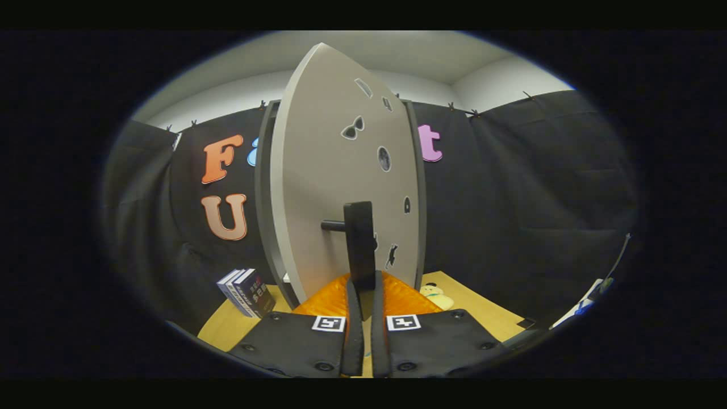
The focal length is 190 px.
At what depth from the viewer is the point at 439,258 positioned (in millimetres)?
823

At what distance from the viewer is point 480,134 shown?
2.756ft

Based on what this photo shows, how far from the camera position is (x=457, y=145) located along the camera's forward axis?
813 mm

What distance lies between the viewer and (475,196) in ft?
2.729

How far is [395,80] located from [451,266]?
6.695 feet

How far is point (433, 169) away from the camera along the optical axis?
31.14 inches

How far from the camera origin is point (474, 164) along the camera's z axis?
0.831 meters

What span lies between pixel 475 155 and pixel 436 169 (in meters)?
0.284

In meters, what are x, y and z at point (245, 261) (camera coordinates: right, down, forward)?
(-0.529, 0.243, 0.651)

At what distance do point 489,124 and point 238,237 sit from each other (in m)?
1.446

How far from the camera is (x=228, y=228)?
63.8 cm

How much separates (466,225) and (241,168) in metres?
1.094

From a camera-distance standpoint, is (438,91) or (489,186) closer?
(489,186)

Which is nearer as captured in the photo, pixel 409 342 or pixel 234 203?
pixel 409 342

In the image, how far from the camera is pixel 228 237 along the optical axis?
0.639 metres

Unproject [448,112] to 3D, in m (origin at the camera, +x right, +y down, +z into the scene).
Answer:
(0.434, -0.618, 0.806)

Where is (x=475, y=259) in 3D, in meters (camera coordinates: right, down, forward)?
(0.567, 0.292, 0.843)

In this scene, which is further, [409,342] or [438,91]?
[438,91]

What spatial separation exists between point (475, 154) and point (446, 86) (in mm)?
1637

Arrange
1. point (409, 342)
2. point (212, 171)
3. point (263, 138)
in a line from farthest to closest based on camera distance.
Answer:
point (212, 171), point (263, 138), point (409, 342)

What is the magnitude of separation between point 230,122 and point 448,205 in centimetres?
117.2

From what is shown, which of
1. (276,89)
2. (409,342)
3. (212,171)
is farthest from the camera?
(276,89)

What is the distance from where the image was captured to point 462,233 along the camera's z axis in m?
0.826
